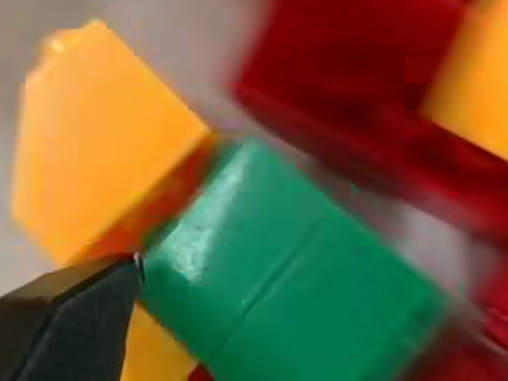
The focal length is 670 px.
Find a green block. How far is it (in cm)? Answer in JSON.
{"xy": [220, 253], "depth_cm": 10.0}
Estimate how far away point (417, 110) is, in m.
0.104
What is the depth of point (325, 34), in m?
0.104
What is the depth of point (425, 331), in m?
0.103
